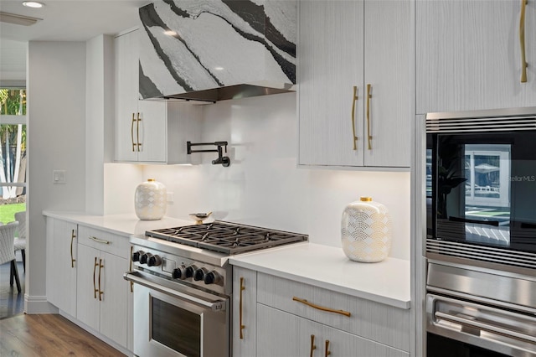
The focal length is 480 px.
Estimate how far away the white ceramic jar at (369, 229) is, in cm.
229.3
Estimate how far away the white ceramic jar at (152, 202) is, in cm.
372.1
